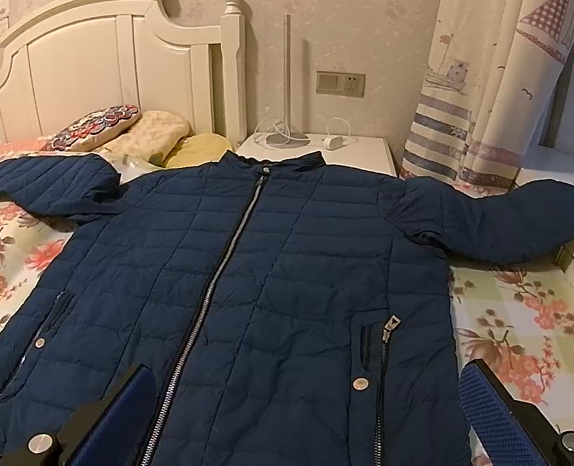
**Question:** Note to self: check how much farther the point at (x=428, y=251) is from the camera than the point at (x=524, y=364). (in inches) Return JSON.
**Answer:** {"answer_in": 4.9}

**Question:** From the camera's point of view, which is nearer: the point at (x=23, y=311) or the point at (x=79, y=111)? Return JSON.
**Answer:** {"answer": "point at (x=23, y=311)"}

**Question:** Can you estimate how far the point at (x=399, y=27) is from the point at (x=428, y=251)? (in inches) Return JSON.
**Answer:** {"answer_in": 40.8}

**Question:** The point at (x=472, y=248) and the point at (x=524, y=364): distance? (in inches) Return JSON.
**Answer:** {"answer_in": 6.9}

